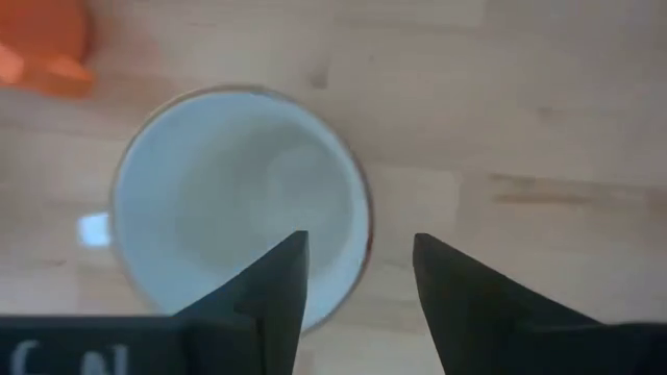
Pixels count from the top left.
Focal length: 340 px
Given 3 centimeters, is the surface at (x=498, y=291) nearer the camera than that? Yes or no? No.
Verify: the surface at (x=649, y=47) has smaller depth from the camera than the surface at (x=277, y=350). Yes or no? No.
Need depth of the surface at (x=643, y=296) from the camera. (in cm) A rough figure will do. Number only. 24
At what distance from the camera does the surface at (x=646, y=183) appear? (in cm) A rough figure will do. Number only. 23
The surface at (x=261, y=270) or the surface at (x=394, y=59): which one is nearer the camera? surface at (x=261, y=270)
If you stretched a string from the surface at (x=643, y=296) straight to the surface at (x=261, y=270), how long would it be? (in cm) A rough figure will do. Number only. 30
